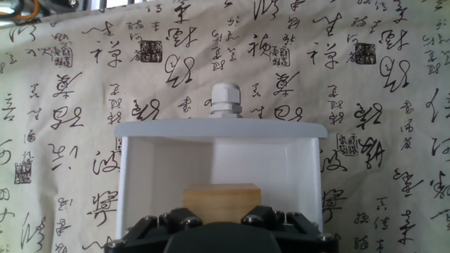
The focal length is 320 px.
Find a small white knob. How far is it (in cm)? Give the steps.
Pixel: (226, 95)
Endpoints: (211, 99), (239, 100)
Size in pixels = sqrt((239 - 211)**2 + (100 - 99)**2) = 28 px
Real size ~ 2.4 cm
Depth = focal length * real size / size in pixels = 320 * 2.4 / 28 = 27.4 cm
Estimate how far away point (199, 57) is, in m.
0.439
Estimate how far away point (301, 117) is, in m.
0.433
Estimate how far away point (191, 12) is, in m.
0.402
